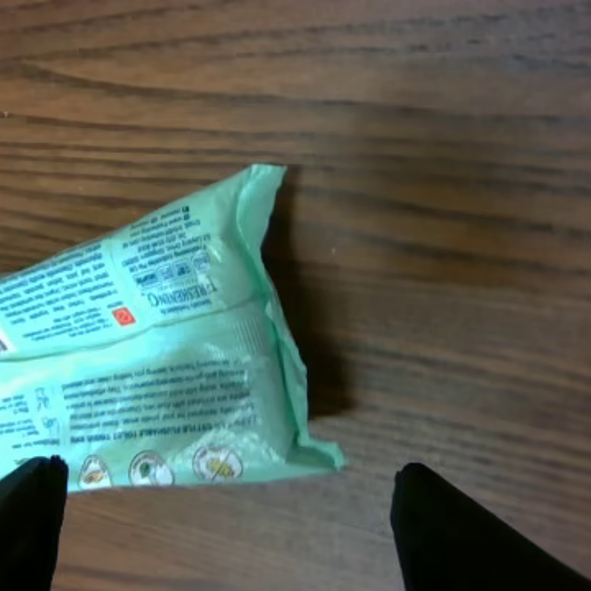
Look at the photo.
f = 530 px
- Is the pixel column number of the green packet at pixel [122, 347] lower than that of the image's centre column?
- yes
- Placing a thin print of this photo face up on a lightbox and looking down, which side would the green packet at pixel [122, 347] appear on: right or left?
- left
